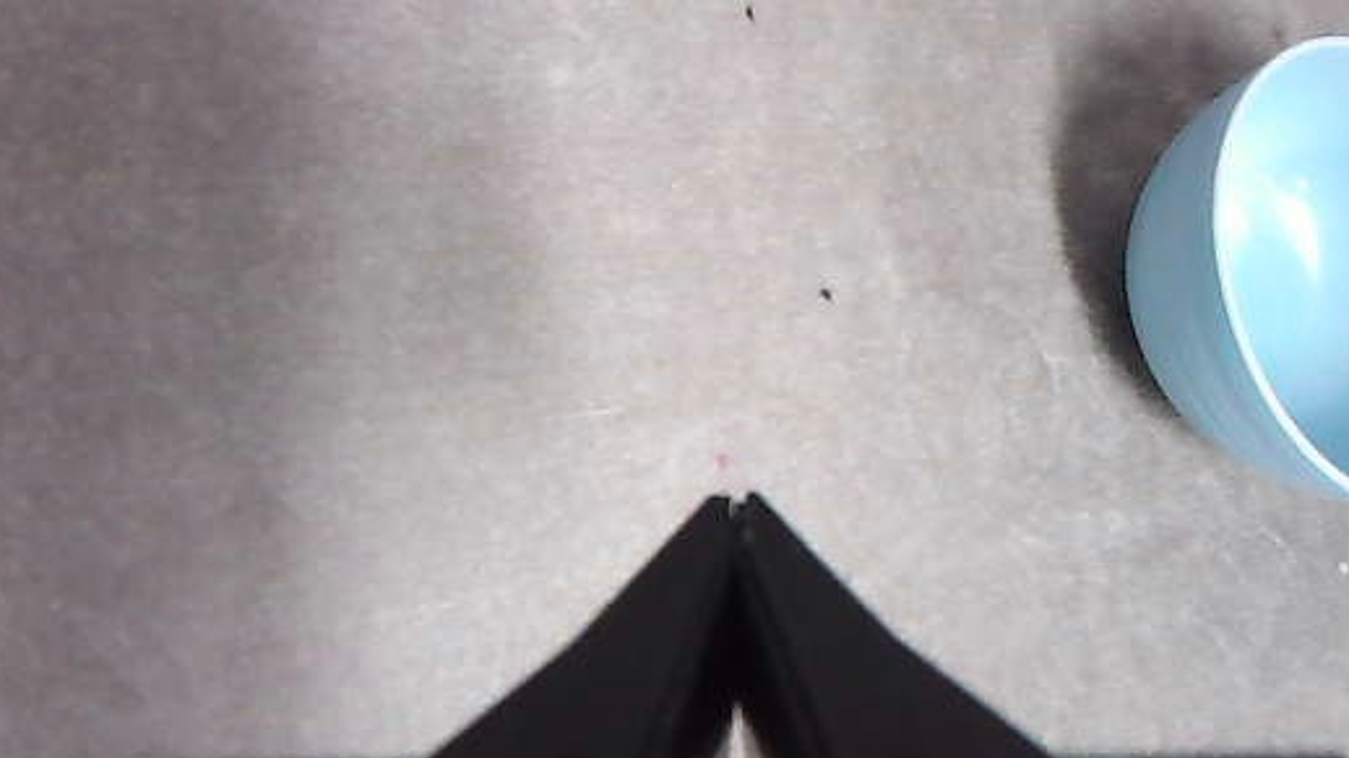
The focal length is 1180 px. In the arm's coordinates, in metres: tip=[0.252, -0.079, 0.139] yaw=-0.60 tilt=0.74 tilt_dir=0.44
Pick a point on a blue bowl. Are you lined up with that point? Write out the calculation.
Blue bowl: at (1329, 264)
Spot straight below the gripper: (469, 595)
Offset right in the picture ≈ 0.245 m
Offset up in the picture ≈ 0.095 m
Picture right, in the arm's axes = (cos(yaw), sin(yaw)) = (cos(-0.60), sin(-0.60)) = (0.825, -0.565)
Picture up, in the arm's axes = (-sin(yaw), cos(yaw)) = (0.565, 0.825)
Move = offset right * picture right + offset up * picture up = 0.245 * (0.825, -0.565) + 0.095 * (0.565, 0.825) = (0.256, -0.060) m
Goal = tip + move = (0.252, -0.079) + (0.256, -0.060) = (0.508, -0.139) m
Length of the move = sqrt(0.256^2 + (-0.060)^2) = 0.263 m
Lined up (within 0.02 m)? 0.263 >= 0.02, so no
